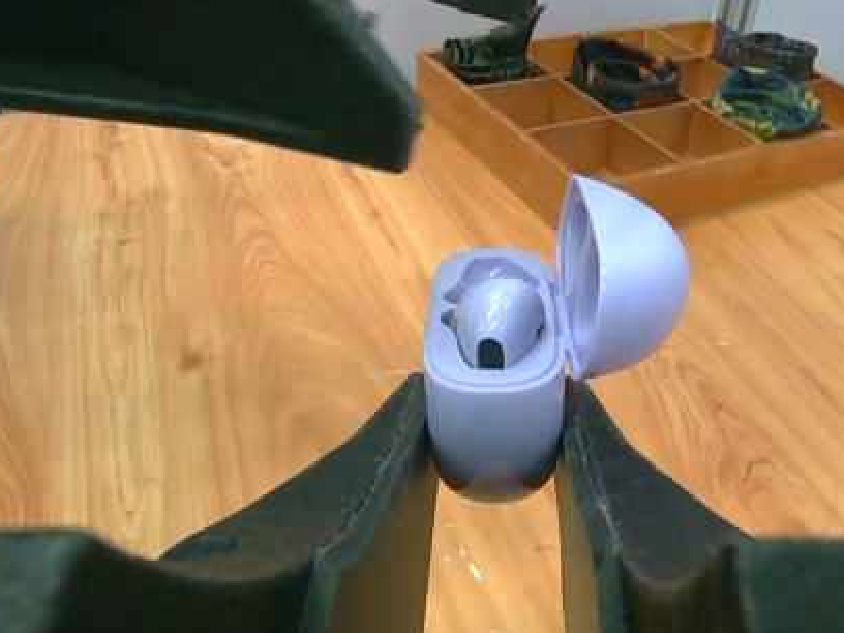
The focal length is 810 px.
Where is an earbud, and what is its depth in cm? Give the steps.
Pixel: (501, 311)
Edge pixels: (458, 340), (542, 304)
Span in pixels = √((542 − 458)² + (340 − 304)²) = 91 px
Physical span ≈ 1.3 cm
Distance from the camera = focal length × physical span ÷ span in pixels = 810 × 1.3 ÷ 91 = 11.6 cm
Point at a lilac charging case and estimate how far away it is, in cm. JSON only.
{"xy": [615, 290], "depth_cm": 10.7}
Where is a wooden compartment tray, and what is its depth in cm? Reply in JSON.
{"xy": [708, 183], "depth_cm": 59.3}
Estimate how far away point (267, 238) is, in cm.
52.9
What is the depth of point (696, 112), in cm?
66.2
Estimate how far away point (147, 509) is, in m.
0.35
